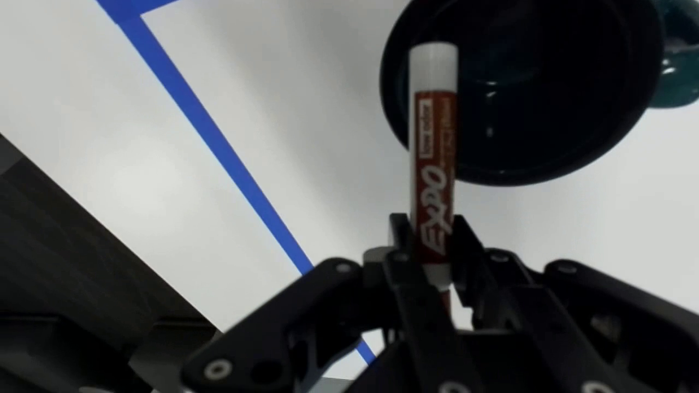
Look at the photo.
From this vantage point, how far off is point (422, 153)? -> 5.9 inches
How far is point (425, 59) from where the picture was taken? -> 5.8 inches
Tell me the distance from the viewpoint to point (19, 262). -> 102.4 inches
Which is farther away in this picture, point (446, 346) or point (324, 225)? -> point (324, 225)
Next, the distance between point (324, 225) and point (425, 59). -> 10.2 inches
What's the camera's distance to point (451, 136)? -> 5.9 inches
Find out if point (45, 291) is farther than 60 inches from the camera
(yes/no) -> yes
